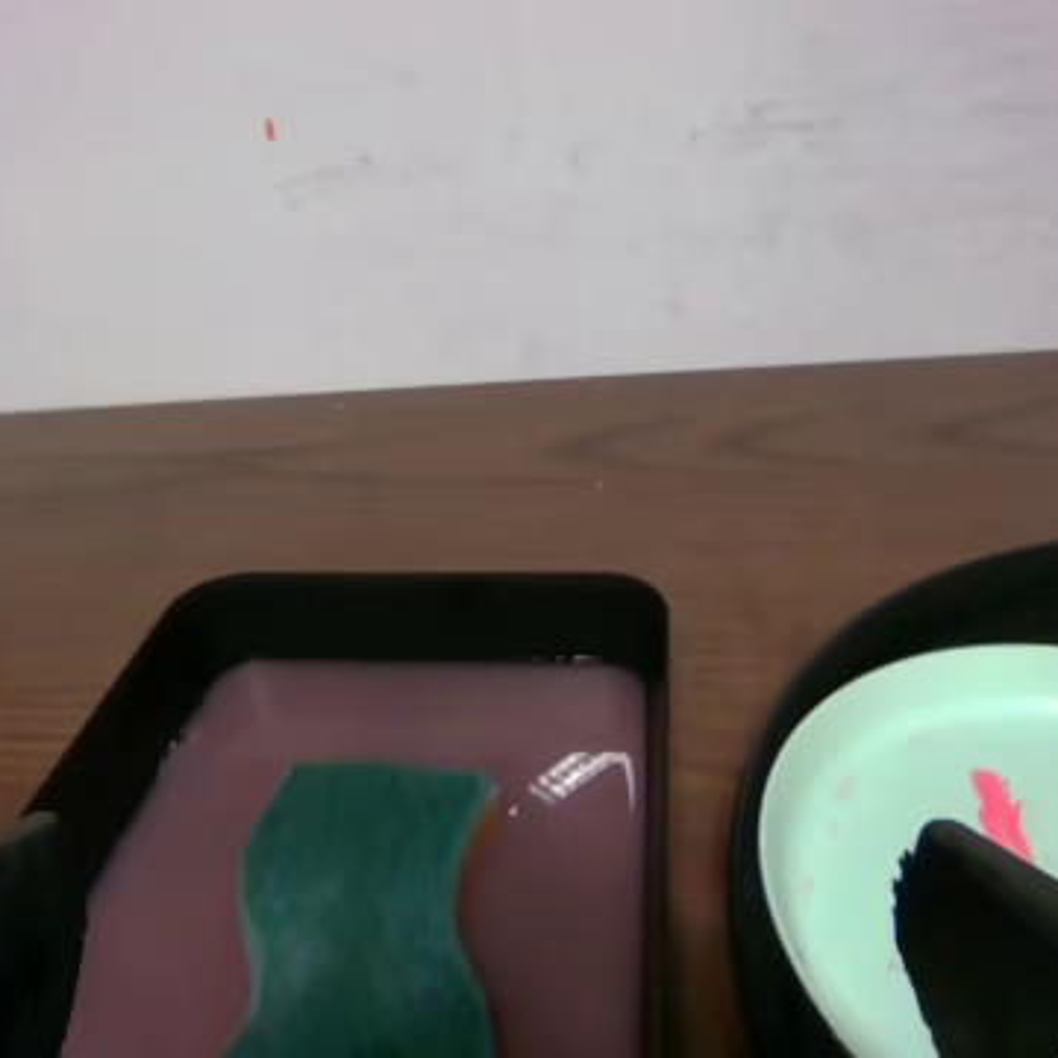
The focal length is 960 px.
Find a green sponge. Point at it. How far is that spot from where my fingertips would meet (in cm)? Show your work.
Where the fingertips would meet: at (483, 868), depth ≈ 9.5 cm
Green sponge: at (371, 994), depth ≈ 23.3 cm
Ahead = object depth - fingertip depth = 23.3 - 9.5 = 13.8 cm
Right of the fingertips ≈ -2.9 cm
Down from the fingertips ≈ 8.0 cm
Straight-line distance = √(ahead² + right² + down²) = √(13.8² + (-2.9)² + 8.0²) = 16.2 cm
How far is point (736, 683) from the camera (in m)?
0.36
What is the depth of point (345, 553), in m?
0.47
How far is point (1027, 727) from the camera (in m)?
0.31
